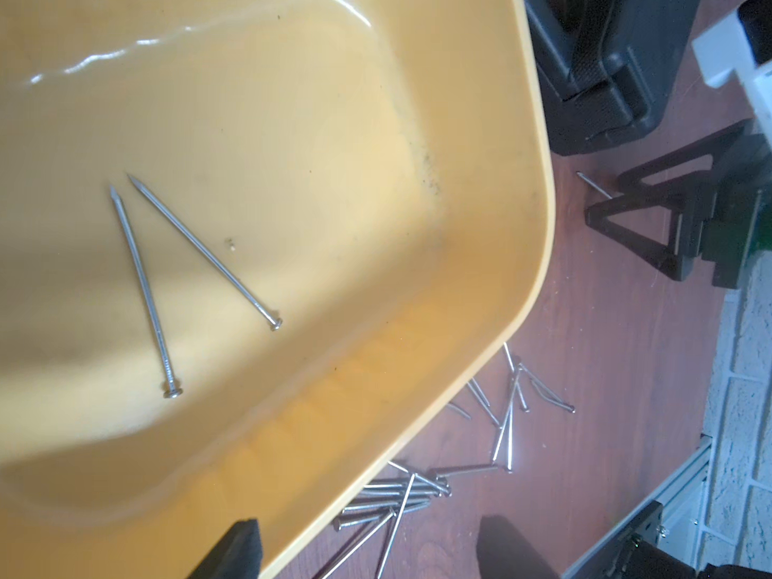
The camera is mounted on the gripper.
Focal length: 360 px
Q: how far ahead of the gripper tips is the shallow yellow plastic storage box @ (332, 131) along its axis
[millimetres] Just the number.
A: 124
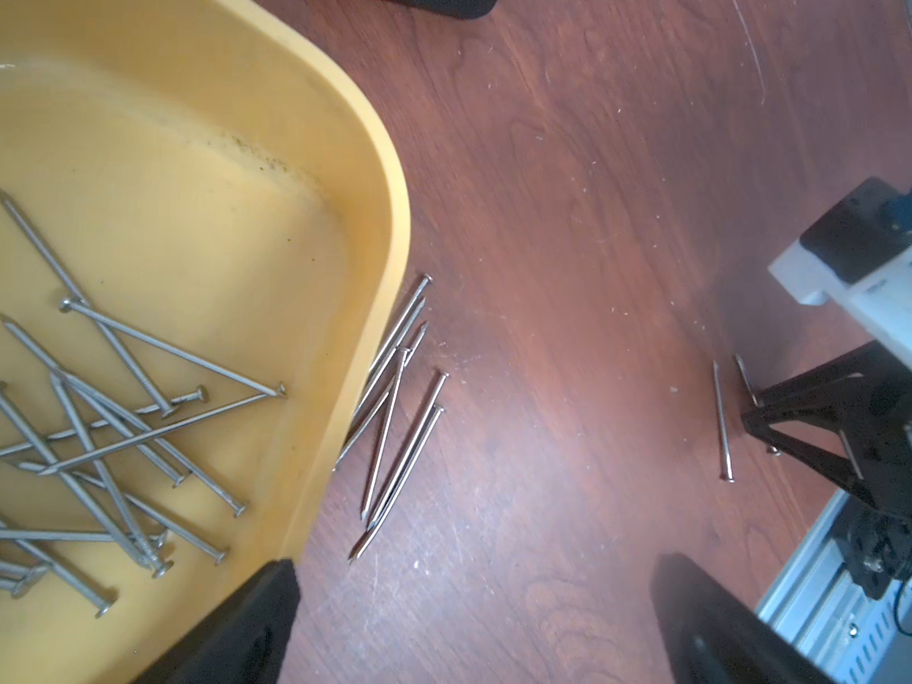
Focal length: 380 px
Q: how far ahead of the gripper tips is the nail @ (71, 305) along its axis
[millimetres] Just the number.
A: 67
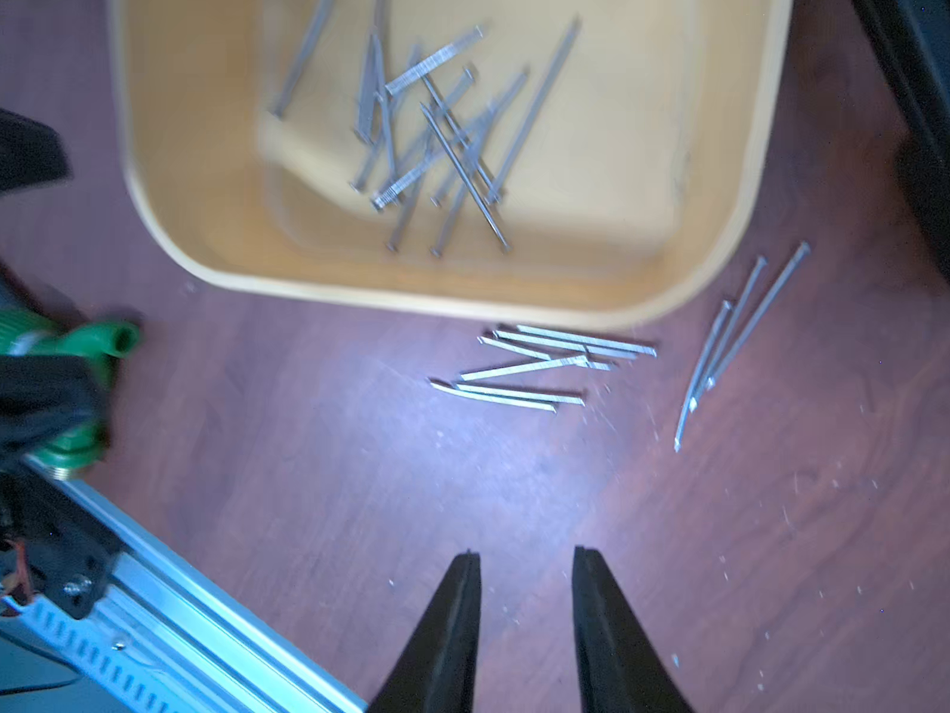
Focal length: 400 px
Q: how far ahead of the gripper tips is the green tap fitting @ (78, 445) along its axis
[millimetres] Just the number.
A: 140
